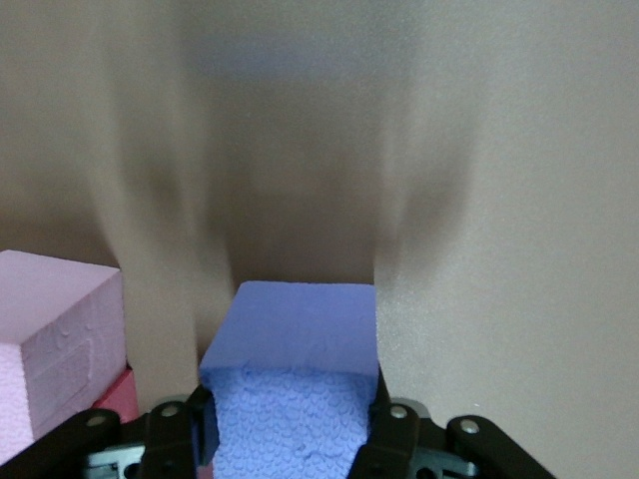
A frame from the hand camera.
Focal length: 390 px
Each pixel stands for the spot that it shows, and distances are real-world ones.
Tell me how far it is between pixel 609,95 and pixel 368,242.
about 104 mm
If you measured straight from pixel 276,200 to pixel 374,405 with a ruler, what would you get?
about 91 mm
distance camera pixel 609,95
about 140 mm
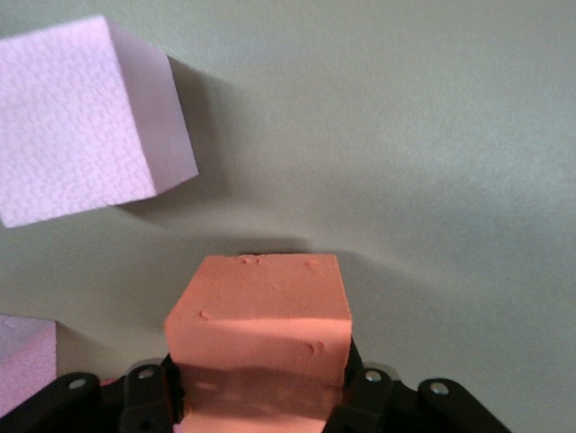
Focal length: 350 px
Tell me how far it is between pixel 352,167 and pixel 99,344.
about 182 mm
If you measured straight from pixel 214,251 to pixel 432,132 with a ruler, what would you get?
about 131 mm
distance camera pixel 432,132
about 178 mm
